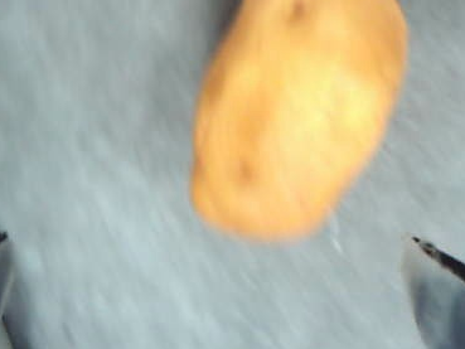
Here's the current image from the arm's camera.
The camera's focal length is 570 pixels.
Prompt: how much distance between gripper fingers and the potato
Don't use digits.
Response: six centimetres

